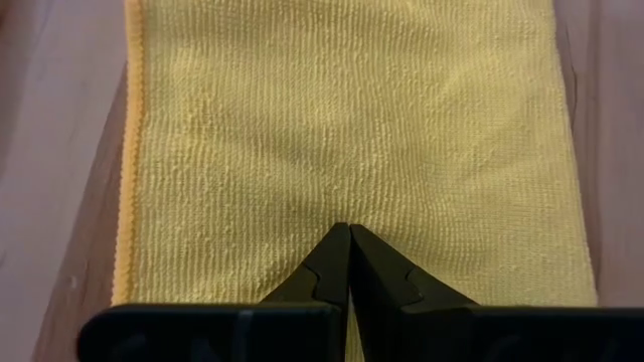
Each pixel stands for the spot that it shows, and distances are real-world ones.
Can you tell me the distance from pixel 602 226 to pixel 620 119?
0.153ft

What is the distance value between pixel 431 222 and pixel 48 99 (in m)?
0.127

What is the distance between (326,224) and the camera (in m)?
0.104

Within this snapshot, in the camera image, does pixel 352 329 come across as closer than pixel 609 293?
Yes

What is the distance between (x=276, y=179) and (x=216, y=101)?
0.031 m

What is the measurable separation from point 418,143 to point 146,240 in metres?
0.091

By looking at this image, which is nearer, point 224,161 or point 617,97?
point 224,161

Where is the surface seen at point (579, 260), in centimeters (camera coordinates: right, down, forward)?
(9.2, 2.8, 11.6)

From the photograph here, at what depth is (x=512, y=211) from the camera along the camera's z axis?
0.114m

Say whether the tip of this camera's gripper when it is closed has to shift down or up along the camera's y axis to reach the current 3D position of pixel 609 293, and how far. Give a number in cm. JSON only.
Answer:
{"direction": "down", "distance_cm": 2.3}

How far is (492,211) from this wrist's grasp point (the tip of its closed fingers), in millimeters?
49

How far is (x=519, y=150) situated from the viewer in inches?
4.64

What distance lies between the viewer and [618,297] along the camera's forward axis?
0.124 meters

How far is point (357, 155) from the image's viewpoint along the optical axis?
10.8 centimetres

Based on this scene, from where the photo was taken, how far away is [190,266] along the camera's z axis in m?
0.096

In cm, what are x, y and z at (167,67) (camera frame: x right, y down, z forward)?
(-4.9, -3.7, 10.2)

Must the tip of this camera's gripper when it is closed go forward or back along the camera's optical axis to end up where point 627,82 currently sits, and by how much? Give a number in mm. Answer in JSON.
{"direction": "forward", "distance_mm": 28}

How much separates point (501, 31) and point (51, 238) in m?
0.169

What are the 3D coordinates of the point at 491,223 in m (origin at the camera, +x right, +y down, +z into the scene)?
(0.058, 0.014, 0.112)

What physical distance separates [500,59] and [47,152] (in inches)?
6.19

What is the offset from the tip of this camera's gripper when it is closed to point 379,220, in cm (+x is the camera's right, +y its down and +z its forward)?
(0.8, -0.7, -0.3)

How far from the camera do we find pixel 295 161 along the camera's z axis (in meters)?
0.105

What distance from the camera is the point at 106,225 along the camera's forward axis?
0.098 m

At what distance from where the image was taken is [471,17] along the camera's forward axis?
0.403 ft

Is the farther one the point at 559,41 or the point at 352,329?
the point at 559,41
